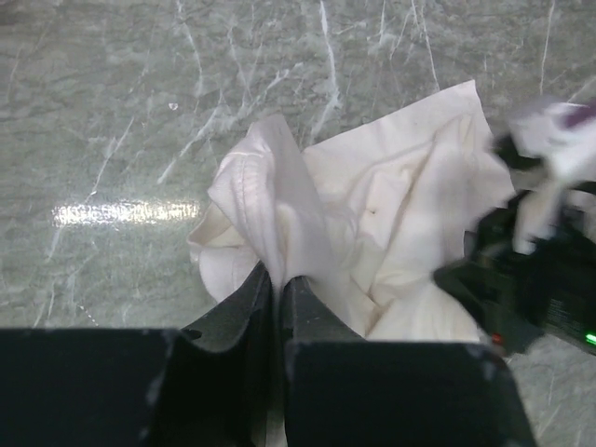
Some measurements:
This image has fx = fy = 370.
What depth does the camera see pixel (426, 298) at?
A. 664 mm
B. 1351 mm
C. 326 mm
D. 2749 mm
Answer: C
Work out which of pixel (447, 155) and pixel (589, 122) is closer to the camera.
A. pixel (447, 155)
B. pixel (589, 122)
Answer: B
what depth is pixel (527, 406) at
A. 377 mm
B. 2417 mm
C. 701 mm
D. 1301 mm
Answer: A
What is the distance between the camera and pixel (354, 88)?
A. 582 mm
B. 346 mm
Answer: B
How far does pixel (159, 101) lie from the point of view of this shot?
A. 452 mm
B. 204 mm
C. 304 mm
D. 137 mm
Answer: C
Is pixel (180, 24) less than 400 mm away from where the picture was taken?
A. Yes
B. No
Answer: A
